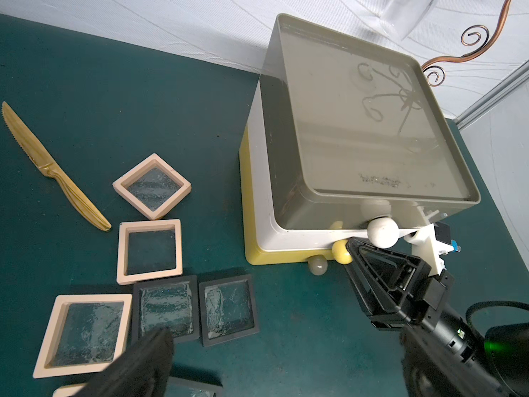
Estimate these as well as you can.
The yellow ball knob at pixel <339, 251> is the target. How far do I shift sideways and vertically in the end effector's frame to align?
right by 5.9 cm, down by 7.6 cm
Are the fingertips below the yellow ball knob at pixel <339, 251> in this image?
yes
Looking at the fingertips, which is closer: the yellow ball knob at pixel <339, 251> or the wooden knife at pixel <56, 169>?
yellow ball knob
